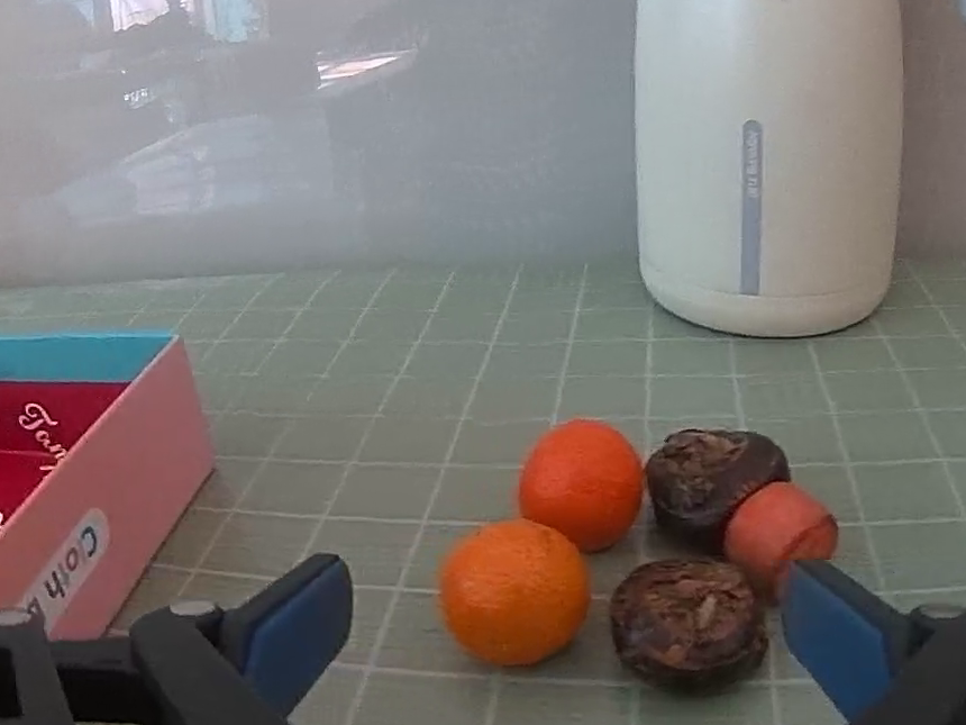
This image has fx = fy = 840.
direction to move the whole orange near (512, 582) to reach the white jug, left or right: right
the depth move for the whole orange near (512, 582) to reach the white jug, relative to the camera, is farther
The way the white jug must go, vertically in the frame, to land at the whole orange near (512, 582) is down.
